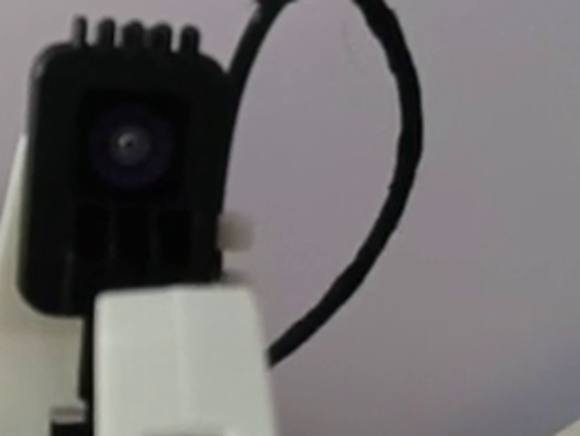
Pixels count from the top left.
What is the distance between the camera and pixel [513, 310]? Roughly is fine. Don't use digits.
Answer: Seventy-eight centimetres
Pixel [75, 198] is how far from the camera? Roughly is fine. Don't use digits.
Answer: Twenty centimetres
What's the distance between pixel [311, 1] and pixel [75, 198]? Roughly is fine. Don't use digits.
Answer: Fifty-four centimetres
How far from the camera would you say pixel [473, 42] is? Roughly is fine. Don't use digits.
Answer: Seventy-five centimetres
What is the depth value of pixel [316, 132]? Roughly is fine. Don't use digits.
Answer: Seventy-three centimetres
Estimate how far pixel [71, 434] lies from pixel [434, 36] in the physical scene. Roughly is fine. Don't use digits.
Answer: Fifty-seven centimetres
